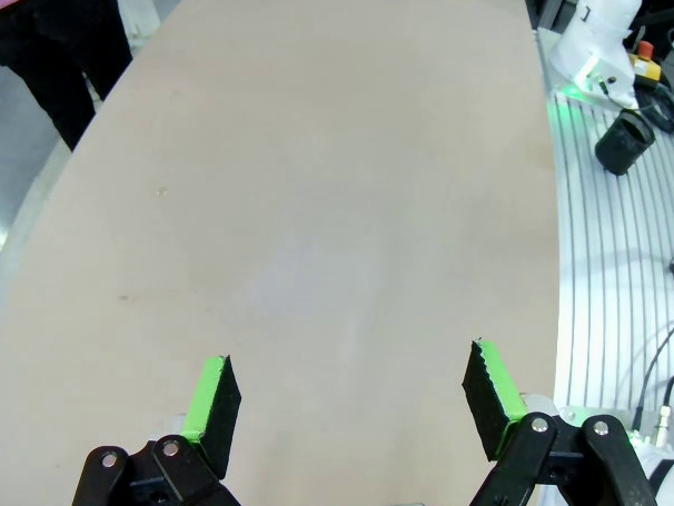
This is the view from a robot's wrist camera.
Does the spot at x=642, y=285 sit beyond the 20 cm mark from the camera? Answer in JSON.
Answer:
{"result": true}
Range to the spot at x=26, y=310? Give it in cm. Answer in JSON.
Answer:
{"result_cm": 36.4}
How far off is the spot at x=125, y=181 from whoever took this picture? Give it in cm. Answer in JSON.
Answer:
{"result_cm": 43.2}
Give me the direct distance from the spot at x=642, y=285 to the spot at x=622, y=334. Give it in cm. Answer in JSON.
Answer:
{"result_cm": 10.5}
From the camera, how far is the spot at x=600, y=300? Give it in cm. Answer in JSON.
Answer:
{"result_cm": 53.5}
What distance is there between the spot at x=125, y=181 and the spot at x=194, y=121? Give it in cm. Answer in JSON.
Answer:
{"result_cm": 11.4}
Checking: how far is the spot at x=194, y=121 from my camera right now? Give it in cm. Answer in JSON.
Answer:
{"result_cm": 46.6}
The spot at x=501, y=427 to the spot at x=600, y=300, how far? Give it in cm. Answer in JSON.
Answer:
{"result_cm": 56.9}
